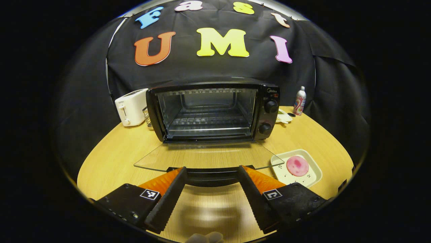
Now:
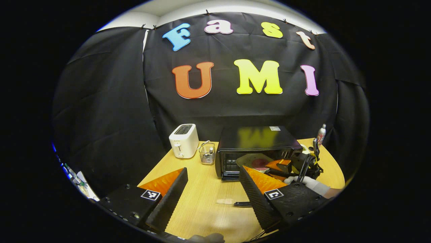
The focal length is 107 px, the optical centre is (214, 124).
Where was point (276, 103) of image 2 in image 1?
[242, 65]
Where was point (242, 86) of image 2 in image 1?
[203, 49]
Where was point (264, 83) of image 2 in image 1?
[227, 46]
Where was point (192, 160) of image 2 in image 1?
[140, 128]
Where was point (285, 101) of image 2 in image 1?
[252, 64]
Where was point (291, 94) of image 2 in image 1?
[260, 58]
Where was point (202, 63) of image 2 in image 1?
[164, 33]
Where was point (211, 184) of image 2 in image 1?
[154, 154]
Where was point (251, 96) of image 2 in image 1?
[213, 58]
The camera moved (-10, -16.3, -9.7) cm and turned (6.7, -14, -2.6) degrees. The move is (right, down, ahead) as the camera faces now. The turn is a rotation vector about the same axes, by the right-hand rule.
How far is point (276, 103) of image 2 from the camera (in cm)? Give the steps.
Match in image 1: (242, 65)
Lens distortion: too large to triangulate
Depth by eye ≈ 63.4 cm
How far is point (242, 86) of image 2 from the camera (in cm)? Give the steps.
Match in image 1: (203, 49)
Lens distortion: too large to triangulate
Depth by eye ≈ 63.5 cm
